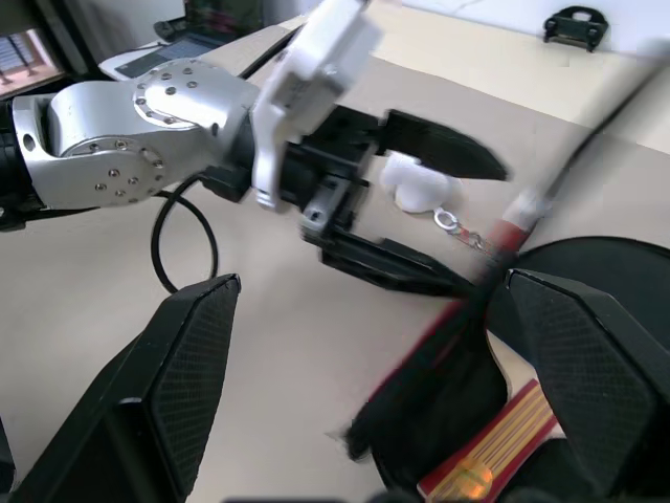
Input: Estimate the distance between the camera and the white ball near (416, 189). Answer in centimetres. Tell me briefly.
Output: Roughly 36.3 cm from the viewpoint.
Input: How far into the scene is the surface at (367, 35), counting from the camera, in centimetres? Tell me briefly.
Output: Estimated at 17.3 cm.
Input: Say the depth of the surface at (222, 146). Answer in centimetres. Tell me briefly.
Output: Somewhere near 24.0 cm.
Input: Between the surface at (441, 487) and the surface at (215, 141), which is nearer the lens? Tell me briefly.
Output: Going with the surface at (441, 487).
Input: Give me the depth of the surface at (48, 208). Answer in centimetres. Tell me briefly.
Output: I'd estimate 23.7 cm.
